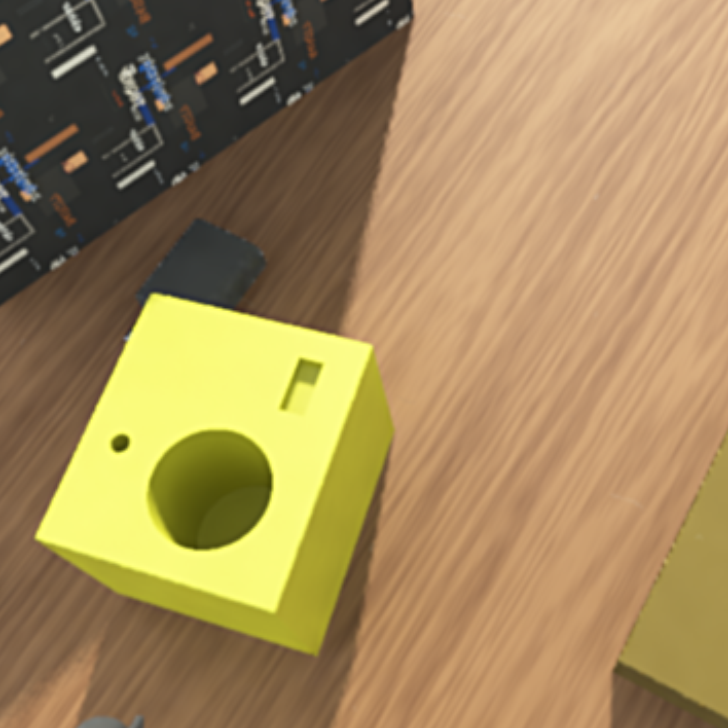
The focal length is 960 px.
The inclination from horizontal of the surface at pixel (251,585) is 0 deg.
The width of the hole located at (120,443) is 0.7 cm.
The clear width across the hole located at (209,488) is 3.8 cm.
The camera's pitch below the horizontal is 62 deg.
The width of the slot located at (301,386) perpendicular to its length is 0.9 cm.
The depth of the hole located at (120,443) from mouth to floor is 0.8 cm.
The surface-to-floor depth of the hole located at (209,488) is 5.2 cm.
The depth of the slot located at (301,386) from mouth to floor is 0.5 cm.
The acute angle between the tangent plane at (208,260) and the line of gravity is 90 deg.
